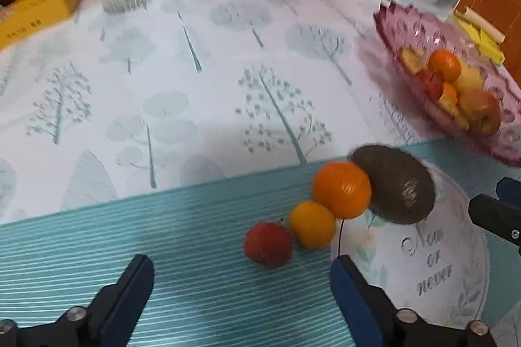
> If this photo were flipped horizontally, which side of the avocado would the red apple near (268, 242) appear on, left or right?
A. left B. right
B. right
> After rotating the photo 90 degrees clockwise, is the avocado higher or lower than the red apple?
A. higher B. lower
B. lower
